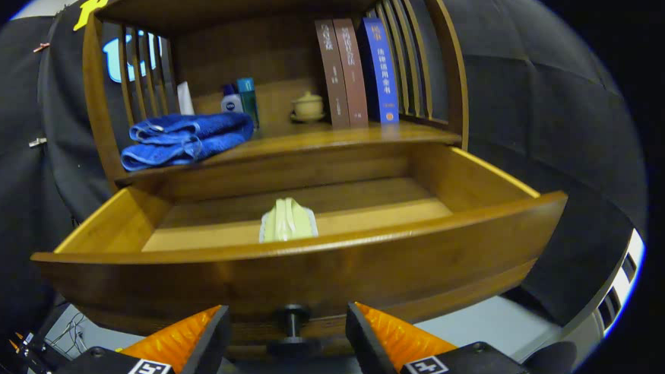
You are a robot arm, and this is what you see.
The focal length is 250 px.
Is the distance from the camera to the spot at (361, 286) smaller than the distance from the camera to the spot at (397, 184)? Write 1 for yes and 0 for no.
1
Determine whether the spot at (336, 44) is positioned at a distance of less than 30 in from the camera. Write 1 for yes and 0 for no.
1
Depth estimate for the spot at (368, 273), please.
It's about 5.0 in away.
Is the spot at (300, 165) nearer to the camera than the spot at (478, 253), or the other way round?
The spot at (478, 253) is closer to the camera.
